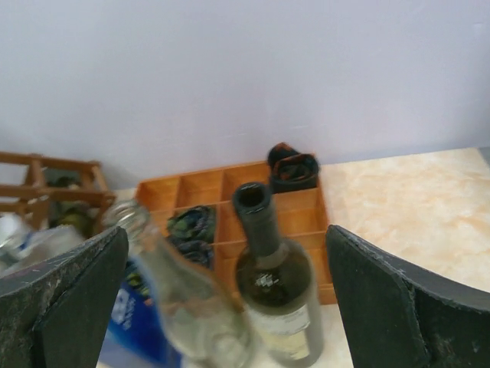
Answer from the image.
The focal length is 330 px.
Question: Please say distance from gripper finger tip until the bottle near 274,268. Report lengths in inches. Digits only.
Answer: 5.5

